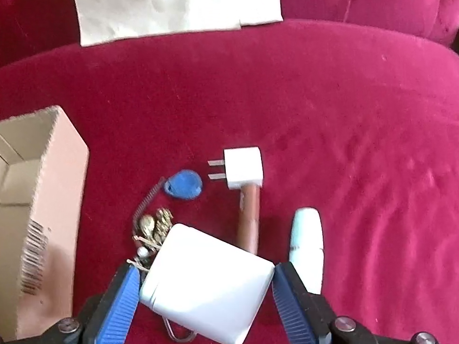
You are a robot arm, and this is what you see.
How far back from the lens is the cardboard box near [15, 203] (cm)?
I'd estimate 25.5 centimetres.

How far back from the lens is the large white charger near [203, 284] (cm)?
I'd estimate 11.8 centimetres.

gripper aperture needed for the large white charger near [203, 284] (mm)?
Somewhere near 50 millimetres.

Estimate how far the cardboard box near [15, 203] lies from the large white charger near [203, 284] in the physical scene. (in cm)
My estimate is 24.4 centimetres.

